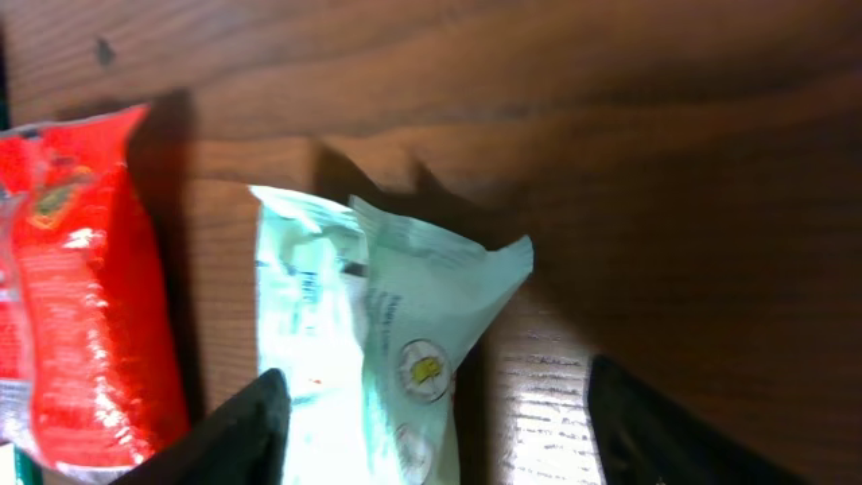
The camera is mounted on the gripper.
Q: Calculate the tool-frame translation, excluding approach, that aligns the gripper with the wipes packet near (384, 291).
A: 0.4 in left / 0.8 in up.
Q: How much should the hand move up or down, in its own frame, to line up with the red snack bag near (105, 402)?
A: 1.9 in down.
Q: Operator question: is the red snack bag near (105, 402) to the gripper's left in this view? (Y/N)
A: Y.
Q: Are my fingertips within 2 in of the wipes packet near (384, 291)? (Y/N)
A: Y.
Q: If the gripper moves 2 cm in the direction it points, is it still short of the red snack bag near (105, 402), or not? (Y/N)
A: Y.
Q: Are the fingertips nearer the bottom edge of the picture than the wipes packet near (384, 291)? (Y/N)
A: Y.
